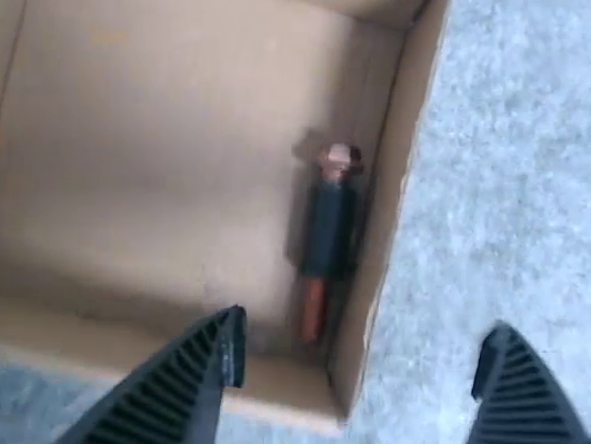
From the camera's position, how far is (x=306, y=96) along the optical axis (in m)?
0.206

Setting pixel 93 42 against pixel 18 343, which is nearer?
pixel 18 343

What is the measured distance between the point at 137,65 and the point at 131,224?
0.065 metres

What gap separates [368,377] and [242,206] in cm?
8.7

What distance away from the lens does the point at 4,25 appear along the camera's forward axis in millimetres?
184

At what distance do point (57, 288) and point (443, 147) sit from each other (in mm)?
166

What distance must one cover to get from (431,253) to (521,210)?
41mm

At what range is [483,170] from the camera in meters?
0.209

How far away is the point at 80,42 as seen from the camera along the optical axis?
8.01 inches

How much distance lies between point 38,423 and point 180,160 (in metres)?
0.121

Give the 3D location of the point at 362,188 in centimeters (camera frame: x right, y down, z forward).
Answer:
(2.8, -1.4, 20.6)

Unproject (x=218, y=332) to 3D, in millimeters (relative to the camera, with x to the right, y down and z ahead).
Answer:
(-17, 25, 112)

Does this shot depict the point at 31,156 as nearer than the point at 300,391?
No

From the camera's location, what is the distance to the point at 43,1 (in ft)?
0.660

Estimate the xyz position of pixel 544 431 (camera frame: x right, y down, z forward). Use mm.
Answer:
(42, 36, 86)

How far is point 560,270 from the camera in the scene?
0.208 metres

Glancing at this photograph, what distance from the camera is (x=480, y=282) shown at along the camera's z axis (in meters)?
0.208

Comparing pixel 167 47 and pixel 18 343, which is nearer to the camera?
pixel 18 343

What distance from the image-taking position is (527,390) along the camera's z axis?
0.310 feet

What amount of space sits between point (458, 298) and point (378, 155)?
0.221 ft

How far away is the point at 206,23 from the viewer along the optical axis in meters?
0.205
